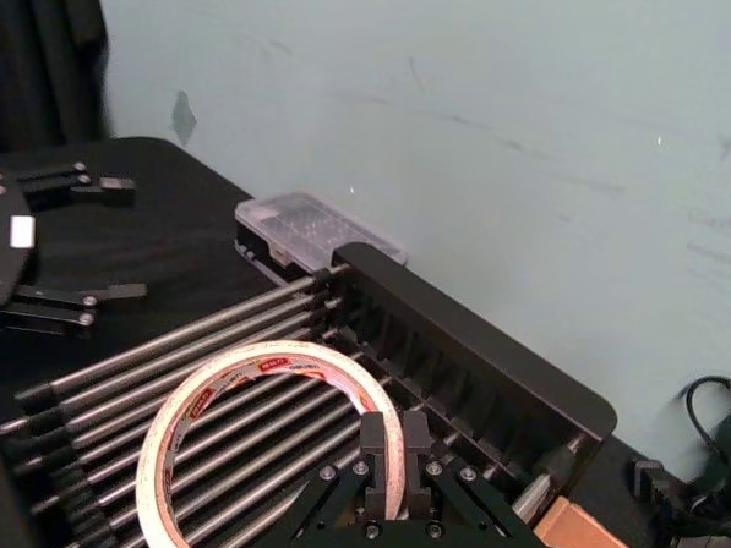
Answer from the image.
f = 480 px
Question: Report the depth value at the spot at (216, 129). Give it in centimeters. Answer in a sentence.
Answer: The spot at (216, 129) lies at roughly 64.5 cm from the camera.

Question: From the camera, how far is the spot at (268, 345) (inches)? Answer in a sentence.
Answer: From the lens, the spot at (268, 345) is about 7.6 in away.

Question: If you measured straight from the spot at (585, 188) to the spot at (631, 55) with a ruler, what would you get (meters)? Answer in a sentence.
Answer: The straight-line distance between the spot at (585, 188) and the spot at (631, 55) is 0.082 m.

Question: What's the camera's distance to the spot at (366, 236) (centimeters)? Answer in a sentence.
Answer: The spot at (366, 236) appears at a camera distance of 46.9 cm.

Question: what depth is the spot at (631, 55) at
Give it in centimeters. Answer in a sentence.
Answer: The spot at (631, 55) sits 27.2 cm from the camera.

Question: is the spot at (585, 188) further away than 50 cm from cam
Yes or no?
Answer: No.

